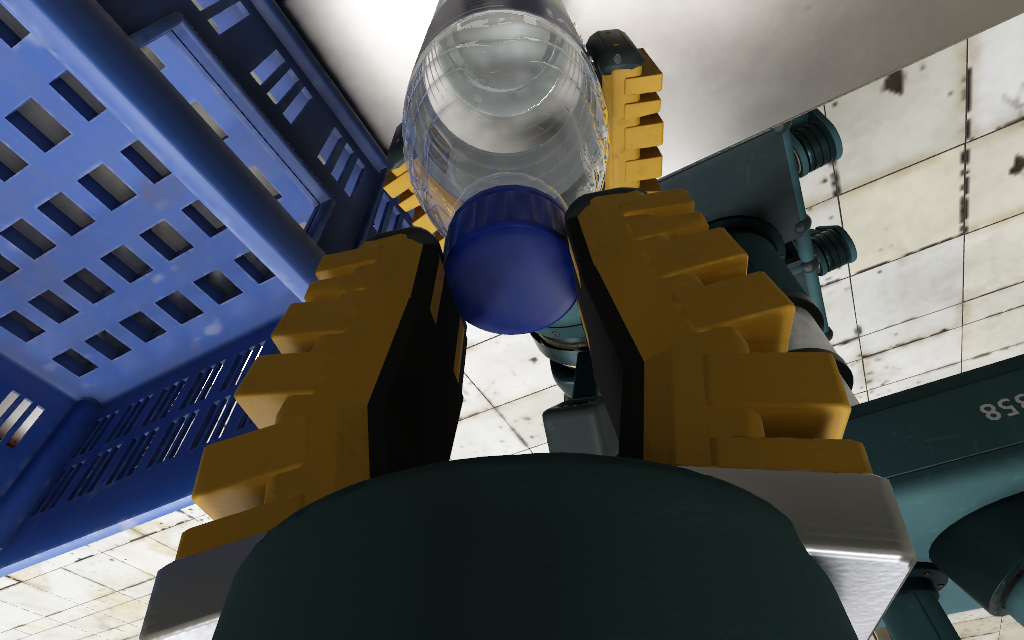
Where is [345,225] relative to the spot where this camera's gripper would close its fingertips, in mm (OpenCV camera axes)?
(-89, -46, 173)

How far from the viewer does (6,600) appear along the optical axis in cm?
280.4

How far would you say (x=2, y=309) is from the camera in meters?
0.435

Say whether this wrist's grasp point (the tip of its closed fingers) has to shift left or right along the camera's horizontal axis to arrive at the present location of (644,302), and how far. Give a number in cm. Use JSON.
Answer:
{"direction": "right", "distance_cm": 2.0}

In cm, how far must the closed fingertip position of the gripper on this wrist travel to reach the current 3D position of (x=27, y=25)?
17.6

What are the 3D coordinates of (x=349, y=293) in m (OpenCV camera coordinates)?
(-0.030, -0.005, 0.102)

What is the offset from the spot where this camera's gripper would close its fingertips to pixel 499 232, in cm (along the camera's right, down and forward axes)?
(-0.3, -1.4, -0.5)

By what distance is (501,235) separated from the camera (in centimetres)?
11.4

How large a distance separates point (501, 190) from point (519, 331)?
0.033 metres

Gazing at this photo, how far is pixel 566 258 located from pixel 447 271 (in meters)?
0.026

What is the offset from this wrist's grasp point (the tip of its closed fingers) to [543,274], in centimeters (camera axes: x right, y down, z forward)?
(0.7, -0.6, 0.2)

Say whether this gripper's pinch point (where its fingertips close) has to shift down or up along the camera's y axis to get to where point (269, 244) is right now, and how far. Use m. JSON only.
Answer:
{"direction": "up", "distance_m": 0.026}

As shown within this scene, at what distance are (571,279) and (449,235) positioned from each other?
30 mm

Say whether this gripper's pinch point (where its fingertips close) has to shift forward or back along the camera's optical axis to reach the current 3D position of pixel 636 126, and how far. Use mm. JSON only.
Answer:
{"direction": "forward", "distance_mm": 88}

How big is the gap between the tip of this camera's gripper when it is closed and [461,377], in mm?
21

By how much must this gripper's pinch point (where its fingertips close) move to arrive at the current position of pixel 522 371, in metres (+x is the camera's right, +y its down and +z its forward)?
(0.034, 0.174, 1.683)

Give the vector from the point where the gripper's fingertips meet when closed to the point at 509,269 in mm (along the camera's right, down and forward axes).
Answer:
(-1, -7, 1)

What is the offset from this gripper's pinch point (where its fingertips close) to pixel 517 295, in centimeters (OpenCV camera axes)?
(0.1, -0.1, 0.6)

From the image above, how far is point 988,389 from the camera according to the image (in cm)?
46.7

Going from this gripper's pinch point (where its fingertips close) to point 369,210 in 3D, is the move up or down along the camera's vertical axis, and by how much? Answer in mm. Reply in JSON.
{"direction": "up", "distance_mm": 58}
